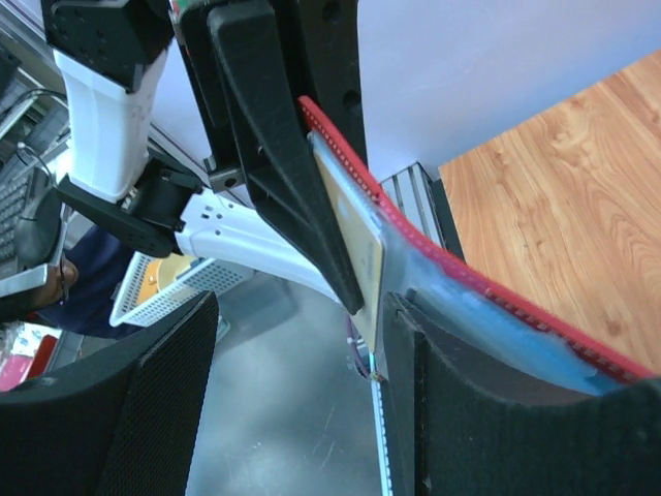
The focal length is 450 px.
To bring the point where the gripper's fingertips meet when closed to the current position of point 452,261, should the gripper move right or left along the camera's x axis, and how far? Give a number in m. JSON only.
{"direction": "right", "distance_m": 0.044}

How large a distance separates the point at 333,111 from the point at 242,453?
568 mm

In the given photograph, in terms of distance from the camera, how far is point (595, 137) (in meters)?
0.56

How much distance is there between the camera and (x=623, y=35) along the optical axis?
0.59 meters

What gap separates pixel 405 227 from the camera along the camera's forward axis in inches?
5.43

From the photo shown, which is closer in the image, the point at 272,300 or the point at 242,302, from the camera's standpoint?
the point at 272,300

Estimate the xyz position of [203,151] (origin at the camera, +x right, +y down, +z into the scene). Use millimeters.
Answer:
(-203, -154, 704)

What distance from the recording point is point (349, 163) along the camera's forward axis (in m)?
0.15

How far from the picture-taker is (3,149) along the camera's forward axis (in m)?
3.83

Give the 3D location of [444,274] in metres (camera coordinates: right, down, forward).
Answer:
(0.032, 0.007, 0.127)

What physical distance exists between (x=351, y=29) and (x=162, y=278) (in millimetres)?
802

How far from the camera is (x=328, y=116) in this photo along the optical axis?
16.8cm

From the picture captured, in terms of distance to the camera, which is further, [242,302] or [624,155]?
[242,302]

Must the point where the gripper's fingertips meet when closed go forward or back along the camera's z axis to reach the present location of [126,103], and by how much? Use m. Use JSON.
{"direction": "forward", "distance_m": 0.160}

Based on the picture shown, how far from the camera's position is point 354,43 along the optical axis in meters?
0.16

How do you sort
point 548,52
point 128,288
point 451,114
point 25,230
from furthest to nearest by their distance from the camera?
point 128,288, point 451,114, point 548,52, point 25,230

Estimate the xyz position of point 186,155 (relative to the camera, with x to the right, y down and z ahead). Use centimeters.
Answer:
(-23.0, -14.7, 70.1)

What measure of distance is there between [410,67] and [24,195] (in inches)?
21.37

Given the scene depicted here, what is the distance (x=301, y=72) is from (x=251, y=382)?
595mm

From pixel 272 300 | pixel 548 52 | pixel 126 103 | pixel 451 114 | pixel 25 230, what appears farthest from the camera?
pixel 272 300

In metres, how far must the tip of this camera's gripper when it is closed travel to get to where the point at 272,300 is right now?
0.63

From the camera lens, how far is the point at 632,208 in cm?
47.6

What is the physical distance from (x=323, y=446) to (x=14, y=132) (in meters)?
4.58

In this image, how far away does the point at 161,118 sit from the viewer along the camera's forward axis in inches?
25.93

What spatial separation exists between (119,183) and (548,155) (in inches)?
20.35

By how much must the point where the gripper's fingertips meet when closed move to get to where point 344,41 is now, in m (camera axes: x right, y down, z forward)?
(0.015, -0.093, 0.010)

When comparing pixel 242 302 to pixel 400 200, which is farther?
pixel 242 302
